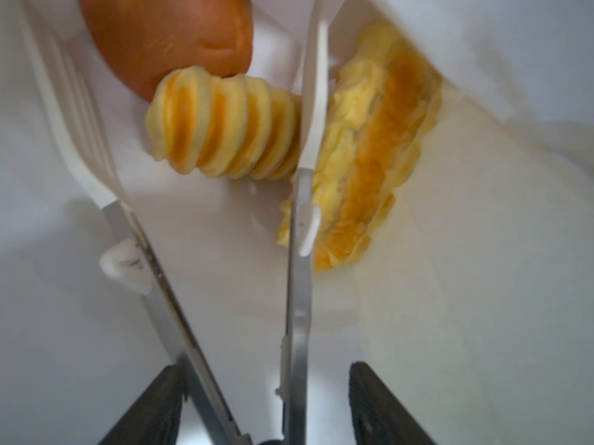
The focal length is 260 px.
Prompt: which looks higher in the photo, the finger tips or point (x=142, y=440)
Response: the finger tips

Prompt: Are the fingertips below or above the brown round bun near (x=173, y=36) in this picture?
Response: below

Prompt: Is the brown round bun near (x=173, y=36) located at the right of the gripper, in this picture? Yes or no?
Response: no

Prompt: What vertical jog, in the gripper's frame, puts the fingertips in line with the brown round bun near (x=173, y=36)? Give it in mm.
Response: up 111

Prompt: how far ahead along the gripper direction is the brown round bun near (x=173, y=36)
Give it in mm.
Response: 104

